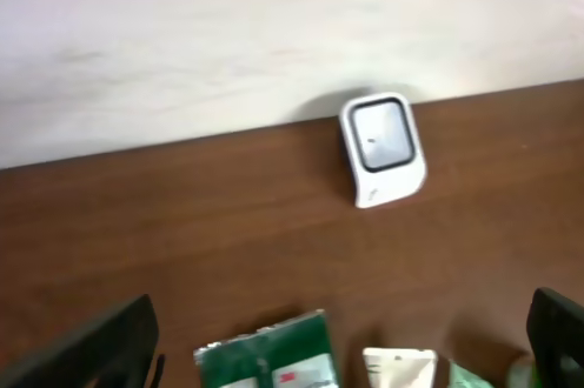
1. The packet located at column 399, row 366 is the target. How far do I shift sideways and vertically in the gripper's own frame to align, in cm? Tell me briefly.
Move 5.8cm to the right and 28.3cm down.
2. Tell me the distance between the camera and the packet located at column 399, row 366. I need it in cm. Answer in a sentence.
Seen from the camera, the packet located at column 399, row 366 lies at a depth of 40.2cm.
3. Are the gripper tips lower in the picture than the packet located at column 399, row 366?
No.
